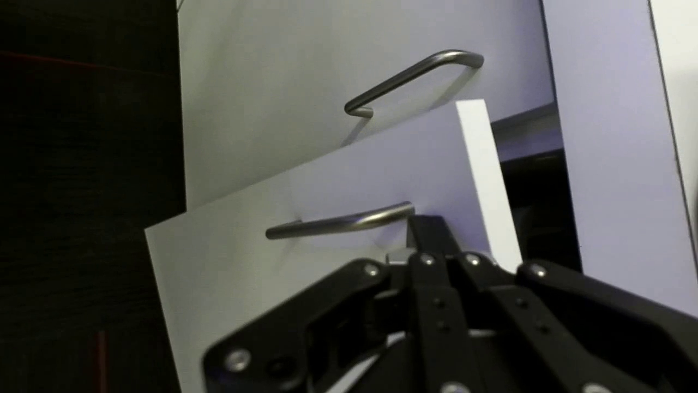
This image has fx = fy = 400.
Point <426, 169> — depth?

173 millimeters

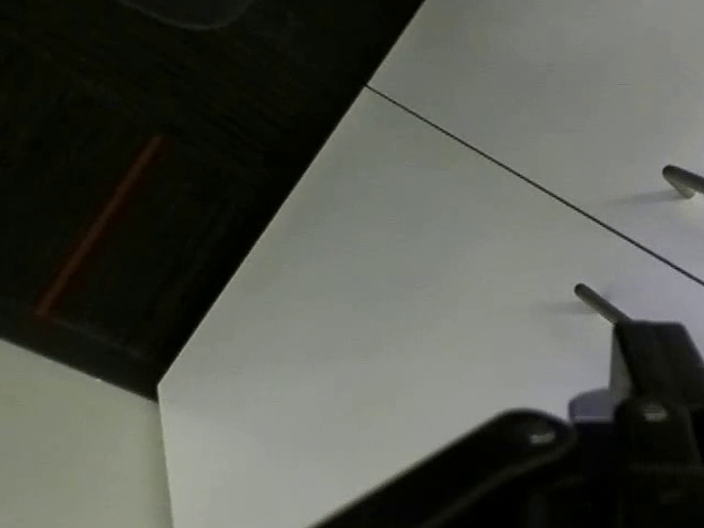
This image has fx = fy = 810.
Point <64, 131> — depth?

1010 millimeters

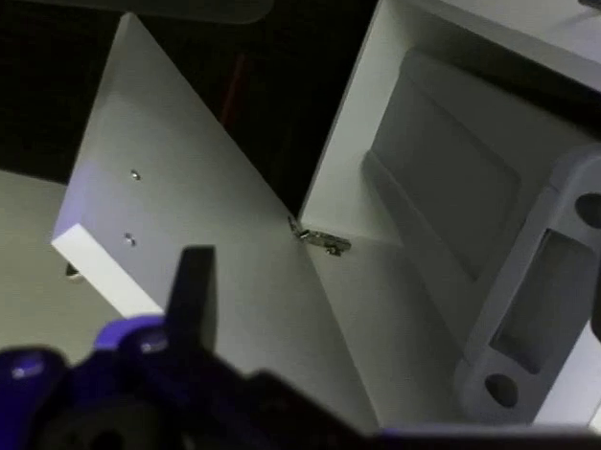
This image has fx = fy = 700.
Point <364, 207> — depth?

1205 millimeters

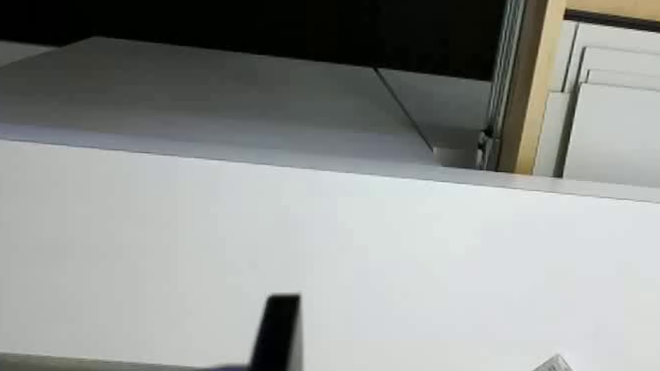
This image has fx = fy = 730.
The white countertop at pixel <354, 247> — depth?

435 millimeters

